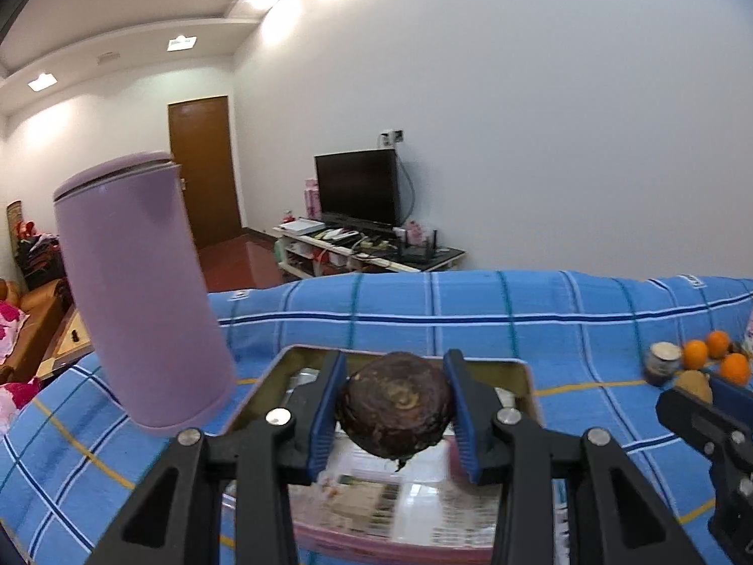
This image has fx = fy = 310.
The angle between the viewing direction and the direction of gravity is 65°.
